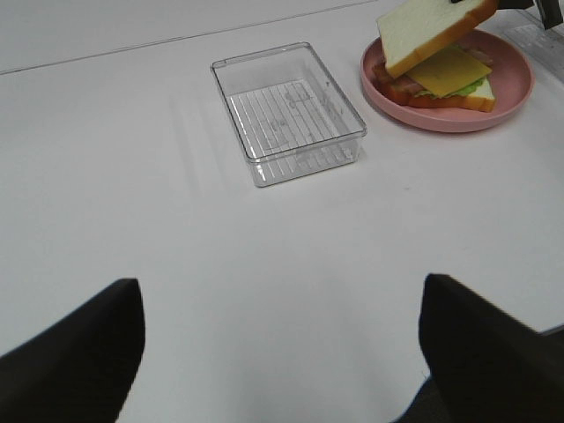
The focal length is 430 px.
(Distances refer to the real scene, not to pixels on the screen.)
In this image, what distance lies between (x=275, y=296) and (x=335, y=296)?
0.054 m

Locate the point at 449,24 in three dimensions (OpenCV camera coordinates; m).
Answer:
(0.179, -0.177, 0.464)

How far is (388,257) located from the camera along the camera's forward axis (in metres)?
0.412

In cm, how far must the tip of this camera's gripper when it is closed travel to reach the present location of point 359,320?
27.3

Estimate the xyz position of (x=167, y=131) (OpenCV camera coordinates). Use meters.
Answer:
(-0.140, -0.075, 0.544)

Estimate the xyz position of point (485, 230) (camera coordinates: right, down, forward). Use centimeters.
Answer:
(20.0, 3.7, 42.8)

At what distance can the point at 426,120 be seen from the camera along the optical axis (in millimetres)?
505

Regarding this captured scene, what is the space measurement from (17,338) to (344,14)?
62.7 cm

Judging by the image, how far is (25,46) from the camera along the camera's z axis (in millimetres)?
689

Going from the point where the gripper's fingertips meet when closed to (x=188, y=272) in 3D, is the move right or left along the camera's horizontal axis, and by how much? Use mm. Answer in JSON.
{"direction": "left", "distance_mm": 87}

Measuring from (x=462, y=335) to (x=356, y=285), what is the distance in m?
0.303

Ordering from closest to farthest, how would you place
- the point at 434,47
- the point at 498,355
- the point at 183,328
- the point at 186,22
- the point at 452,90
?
the point at 498,355
the point at 183,328
the point at 434,47
the point at 452,90
the point at 186,22

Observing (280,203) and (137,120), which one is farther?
(137,120)

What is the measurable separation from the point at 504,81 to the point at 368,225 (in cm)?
29.1

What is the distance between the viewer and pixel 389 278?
39.8 cm

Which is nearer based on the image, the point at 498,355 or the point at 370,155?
the point at 498,355

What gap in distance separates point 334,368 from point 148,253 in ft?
0.676

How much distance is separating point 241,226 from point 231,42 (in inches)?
13.82

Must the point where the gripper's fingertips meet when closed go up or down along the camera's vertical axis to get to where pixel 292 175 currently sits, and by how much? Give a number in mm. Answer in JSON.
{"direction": "up", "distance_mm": 50}

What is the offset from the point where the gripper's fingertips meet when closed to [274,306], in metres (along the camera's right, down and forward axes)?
(-0.005, 0.069, 0.264)

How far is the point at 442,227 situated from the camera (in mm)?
432

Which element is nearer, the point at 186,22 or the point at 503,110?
the point at 503,110

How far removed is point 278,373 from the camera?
34.8 centimetres

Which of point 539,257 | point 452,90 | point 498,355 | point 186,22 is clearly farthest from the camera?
point 186,22

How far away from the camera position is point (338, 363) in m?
0.350

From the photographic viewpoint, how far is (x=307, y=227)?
0.439m

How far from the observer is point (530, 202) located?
448 mm
